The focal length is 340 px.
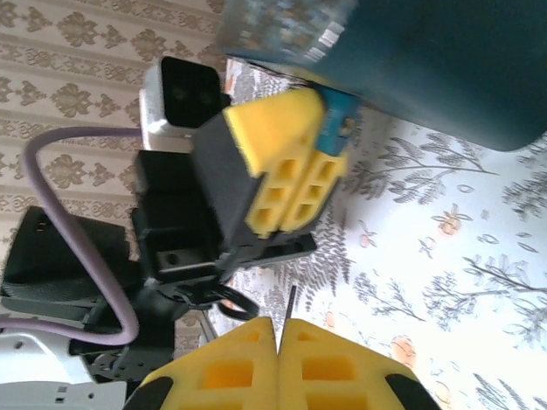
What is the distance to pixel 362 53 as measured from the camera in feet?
0.273

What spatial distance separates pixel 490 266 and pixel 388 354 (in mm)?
78

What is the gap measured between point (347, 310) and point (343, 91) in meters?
0.149

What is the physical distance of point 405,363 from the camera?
0.545 ft

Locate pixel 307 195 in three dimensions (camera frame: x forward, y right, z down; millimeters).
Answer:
(161, 16, -5)

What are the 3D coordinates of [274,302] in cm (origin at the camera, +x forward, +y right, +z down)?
(34.0, 0.1, 9.7)

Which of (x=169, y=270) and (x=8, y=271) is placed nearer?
(x=169, y=270)

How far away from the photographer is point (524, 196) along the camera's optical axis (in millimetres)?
119

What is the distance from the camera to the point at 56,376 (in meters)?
0.249

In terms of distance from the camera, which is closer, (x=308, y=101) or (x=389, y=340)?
(x=308, y=101)

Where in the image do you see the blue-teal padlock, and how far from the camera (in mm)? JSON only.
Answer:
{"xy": [341, 112], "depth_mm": 130}

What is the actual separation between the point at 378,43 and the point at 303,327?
0.071m

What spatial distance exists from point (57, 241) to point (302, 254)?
14.1 centimetres

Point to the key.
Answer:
(290, 302)

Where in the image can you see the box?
(446, 58)

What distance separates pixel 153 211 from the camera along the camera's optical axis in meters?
0.160

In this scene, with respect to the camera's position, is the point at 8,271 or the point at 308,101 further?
the point at 8,271

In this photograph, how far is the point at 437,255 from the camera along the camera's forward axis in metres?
0.154

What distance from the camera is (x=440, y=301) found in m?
0.150

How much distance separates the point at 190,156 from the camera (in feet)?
0.558
